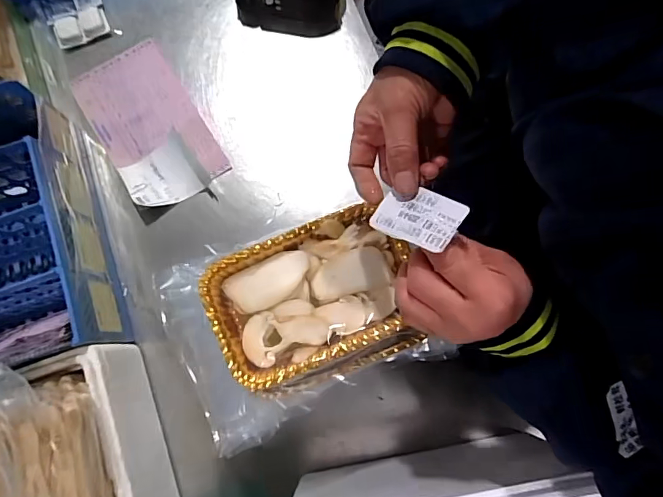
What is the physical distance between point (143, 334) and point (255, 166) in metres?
0.27

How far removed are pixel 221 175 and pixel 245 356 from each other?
0.30m

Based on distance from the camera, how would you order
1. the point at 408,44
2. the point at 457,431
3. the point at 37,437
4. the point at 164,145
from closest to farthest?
the point at 408,44 < the point at 37,437 < the point at 457,431 < the point at 164,145

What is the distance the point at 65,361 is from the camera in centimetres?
46.9

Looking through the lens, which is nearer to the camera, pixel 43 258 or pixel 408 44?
pixel 408 44

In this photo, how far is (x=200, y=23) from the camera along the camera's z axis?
26.37 inches

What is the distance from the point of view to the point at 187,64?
66.0 centimetres

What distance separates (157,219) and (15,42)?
0.33 m

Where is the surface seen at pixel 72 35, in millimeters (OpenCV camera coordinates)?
(-379, -312, 660)

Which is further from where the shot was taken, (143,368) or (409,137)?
(143,368)

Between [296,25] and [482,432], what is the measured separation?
0.64 metres

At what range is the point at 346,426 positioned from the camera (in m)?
0.55

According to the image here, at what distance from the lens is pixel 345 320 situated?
0.41 meters

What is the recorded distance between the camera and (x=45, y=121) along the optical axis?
21.54 inches

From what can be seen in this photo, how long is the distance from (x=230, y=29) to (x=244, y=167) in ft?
0.72

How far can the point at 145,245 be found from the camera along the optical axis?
607mm

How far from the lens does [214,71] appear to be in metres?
0.66

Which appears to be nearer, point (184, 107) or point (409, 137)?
point (409, 137)

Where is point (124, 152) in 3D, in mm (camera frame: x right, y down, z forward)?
(-291, -136, 632)

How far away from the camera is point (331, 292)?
0.41m

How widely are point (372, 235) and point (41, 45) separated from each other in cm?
61.7

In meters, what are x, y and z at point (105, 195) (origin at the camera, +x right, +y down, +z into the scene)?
(-0.311, -0.074, 0.621)

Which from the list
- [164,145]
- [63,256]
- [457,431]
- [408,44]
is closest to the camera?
[408,44]
